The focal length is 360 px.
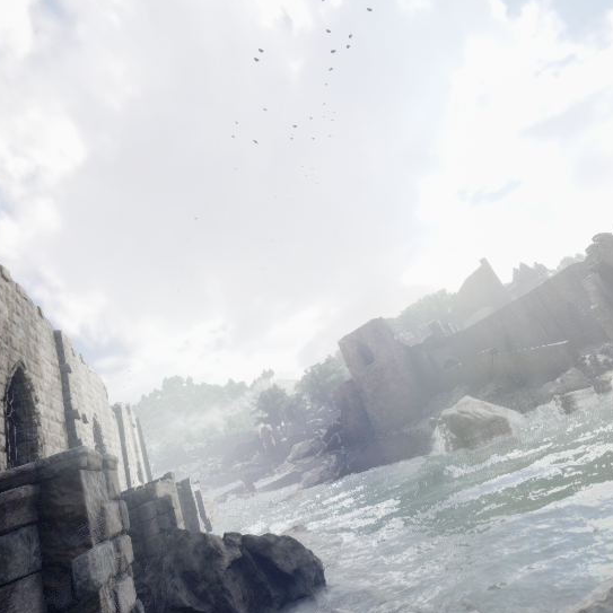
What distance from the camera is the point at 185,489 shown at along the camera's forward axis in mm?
21184

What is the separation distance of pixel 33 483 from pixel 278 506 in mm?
28622

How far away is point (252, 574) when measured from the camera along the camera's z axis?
28.0ft

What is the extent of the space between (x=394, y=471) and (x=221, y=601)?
2261 centimetres

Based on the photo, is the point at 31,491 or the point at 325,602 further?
the point at 325,602

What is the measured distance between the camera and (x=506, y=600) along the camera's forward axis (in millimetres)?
7436

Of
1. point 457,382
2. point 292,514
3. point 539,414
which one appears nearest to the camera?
point 539,414

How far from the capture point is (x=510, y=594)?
7620 millimetres

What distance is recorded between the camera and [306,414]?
248 ft

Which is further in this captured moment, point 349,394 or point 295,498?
point 349,394

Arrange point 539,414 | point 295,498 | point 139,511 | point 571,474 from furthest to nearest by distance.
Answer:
point 295,498 > point 539,414 > point 571,474 > point 139,511

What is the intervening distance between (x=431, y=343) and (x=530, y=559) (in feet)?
129

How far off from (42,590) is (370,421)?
38.8m

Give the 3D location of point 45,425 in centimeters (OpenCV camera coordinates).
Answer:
(-805, 368, 1139)

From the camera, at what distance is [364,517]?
731 inches

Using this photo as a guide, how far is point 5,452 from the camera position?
343 inches

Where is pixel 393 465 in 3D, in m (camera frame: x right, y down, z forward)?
(7.13, 12.98, 29.43)

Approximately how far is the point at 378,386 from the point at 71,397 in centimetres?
3144

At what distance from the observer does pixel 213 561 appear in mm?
8314

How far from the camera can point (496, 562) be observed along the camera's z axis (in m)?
9.31

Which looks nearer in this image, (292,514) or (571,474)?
(571,474)

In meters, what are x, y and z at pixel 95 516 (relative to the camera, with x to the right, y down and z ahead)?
(-2.84, 2.84, 4.96)

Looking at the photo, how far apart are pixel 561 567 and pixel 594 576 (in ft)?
2.80
